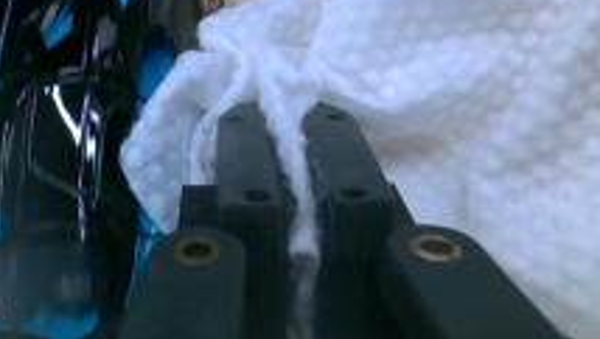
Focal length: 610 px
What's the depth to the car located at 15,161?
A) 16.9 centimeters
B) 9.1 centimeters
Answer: B) 9.1 centimeters
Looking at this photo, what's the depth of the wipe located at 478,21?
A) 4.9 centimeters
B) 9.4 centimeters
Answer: B) 9.4 centimeters
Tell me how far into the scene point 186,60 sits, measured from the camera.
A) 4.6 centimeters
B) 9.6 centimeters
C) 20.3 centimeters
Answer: B) 9.6 centimeters
